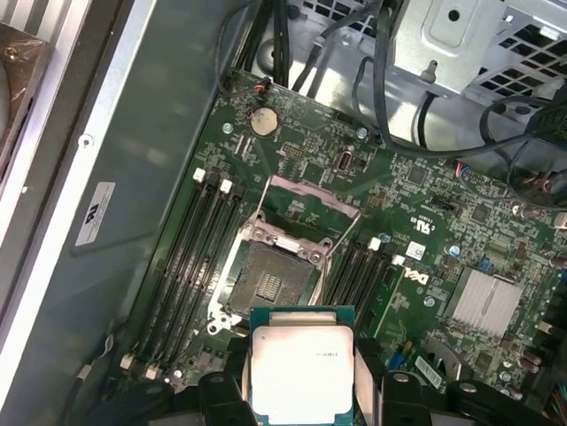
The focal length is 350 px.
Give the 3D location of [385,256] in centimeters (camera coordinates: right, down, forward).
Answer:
(7.6, 2.9, 26.0)

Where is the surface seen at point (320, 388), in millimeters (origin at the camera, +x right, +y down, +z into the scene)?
(15, 70, 142)

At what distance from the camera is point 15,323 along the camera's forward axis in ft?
0.391

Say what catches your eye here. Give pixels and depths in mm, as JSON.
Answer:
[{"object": "empty socket", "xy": [270, 280], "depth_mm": 269}, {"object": "cpu", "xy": [304, 368], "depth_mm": 141}]

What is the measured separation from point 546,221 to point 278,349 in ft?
0.834

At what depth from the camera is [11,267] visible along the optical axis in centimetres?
11.7

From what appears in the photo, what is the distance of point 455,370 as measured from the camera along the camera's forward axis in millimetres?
212

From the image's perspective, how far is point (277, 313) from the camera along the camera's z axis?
0.146m

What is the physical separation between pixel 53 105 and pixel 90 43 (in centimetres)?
2.4

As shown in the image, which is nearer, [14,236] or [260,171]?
[14,236]

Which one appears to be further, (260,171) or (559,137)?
(260,171)

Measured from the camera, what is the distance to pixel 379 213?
0.272 meters

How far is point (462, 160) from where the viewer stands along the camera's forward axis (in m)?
0.280

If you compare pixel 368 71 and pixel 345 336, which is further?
pixel 368 71

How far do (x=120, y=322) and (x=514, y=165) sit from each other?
32.4 centimetres

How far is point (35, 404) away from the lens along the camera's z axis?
0.568ft

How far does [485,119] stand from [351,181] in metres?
0.108

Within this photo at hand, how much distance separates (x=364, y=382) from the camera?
124mm
